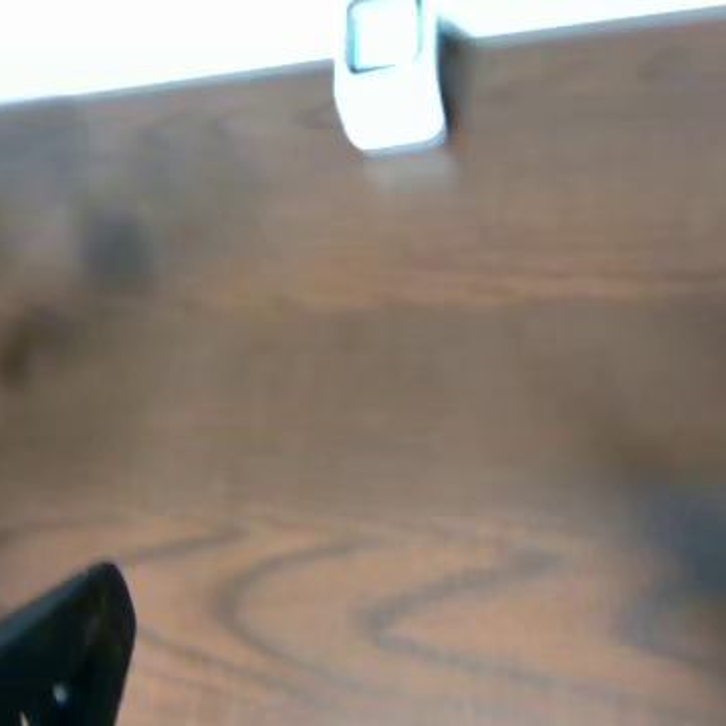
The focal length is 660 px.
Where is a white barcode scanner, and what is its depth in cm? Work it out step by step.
Pixel: (388, 57)
Edge pixels: (335, 79), (437, 70)
Apparent size = sqrt((437 - 335)^2 + (79 - 70)^2) = 102 px
Real size ≈ 8.9 cm
Distance from the camera = focal length * real size / apparent size = 660 * 8.9 / 102 = 57.6 cm
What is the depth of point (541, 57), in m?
0.618
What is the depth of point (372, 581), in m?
0.376
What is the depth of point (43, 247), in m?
0.637
